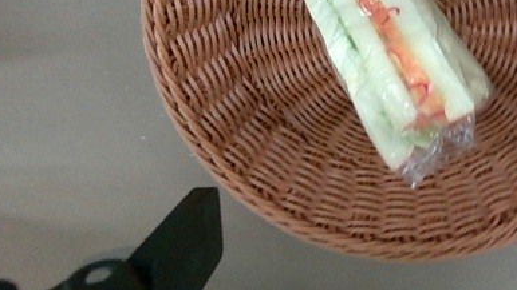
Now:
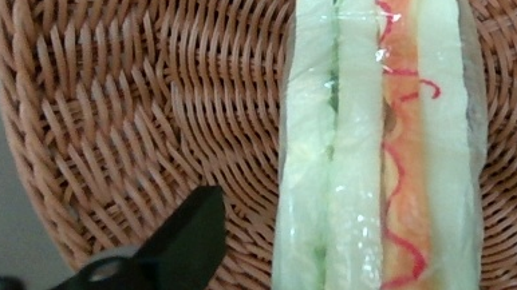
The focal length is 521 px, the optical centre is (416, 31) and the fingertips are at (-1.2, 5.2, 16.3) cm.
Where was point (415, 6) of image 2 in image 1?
out of view
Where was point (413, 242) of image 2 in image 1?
[420, 82]
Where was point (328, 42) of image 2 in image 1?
[335, 20]
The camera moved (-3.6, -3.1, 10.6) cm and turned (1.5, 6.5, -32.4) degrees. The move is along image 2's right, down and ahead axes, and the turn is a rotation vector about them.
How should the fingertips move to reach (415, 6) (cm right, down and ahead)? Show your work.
Same point in image 1: out of view, so can't triangulate
Estimated depth ≈ 15.1 cm
Right of the camera = (x - centre x) * depth / focal length = (415 - 416) * 15.1 / 521 = 0.0 cm
Down from the camera = (y - centre y) * depth / focal length = (6 - 31) * 15.1 / 521 = -0.7 cm
Offset = (right, down, depth) - fingertips = (0.0, -0.7, 15.1) - (-1.2, 5.2, 16.3) = (1.2, -5.9, -1.2) cm
Between the fingers? no
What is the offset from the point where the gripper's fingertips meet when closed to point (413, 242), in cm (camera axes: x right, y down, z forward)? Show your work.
Same point in image 1: (420, 82)
Lens distortion: small
Corrected for the turn = (420, 82) rotated by (-1.5, -6.5, 32.4) degrees = (332, 73)
Shift in y = 73 - 242 = -169 px
Pixels from centre = 73 - 31 = 42 px
Depth = (focal length * move down - pixels from centre * move ahead) / shift = (521 * (-3.1) - 42 * 10.6) / (-169) = (-1615.1 - 445.2) / (-169) = -2060.3 / (-169) = 12.2 cm
Right of the camera = (x - centre x) * depth / focal length = (413 - 416) * 12.2 / 521 = -0.1 cm
Down from the camera = (y - centre y) * depth / focal length = (242 - 31) * 12.2 / 521 = 4.9 cm
Offset = (right, down, depth) - fingertips = (-0.1, 4.9, 12.2) - (-1.2, 5.2, 16.3) = (1.1, -0.3, -4.1) cm
Between the fingers? maybe
